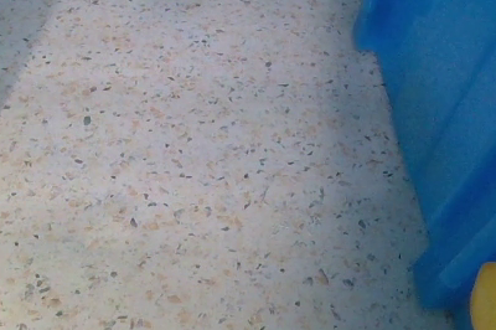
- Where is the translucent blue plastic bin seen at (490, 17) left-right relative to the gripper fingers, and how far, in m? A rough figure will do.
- Around 0.08m to the right.
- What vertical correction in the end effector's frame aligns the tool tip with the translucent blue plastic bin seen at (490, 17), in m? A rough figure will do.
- It's 0.03m up.
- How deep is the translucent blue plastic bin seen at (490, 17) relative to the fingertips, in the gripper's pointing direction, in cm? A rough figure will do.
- Around 7cm to go.
